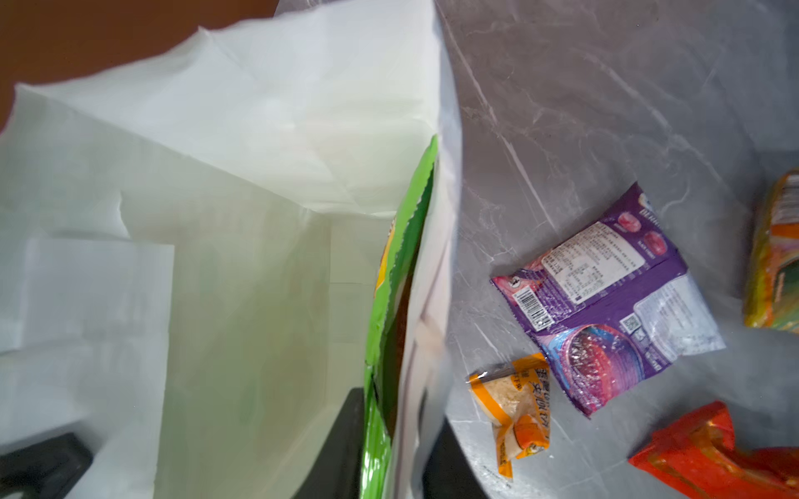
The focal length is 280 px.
Q: Would shifting the gripper slightly rightward, as seen by the camera, bring it nearer to the small red packet located at x=692, y=458?
A: yes
Q: Would a sideways shift to the camera's left take the gripper away from or toward the small red packet located at x=692, y=458?
A: away from
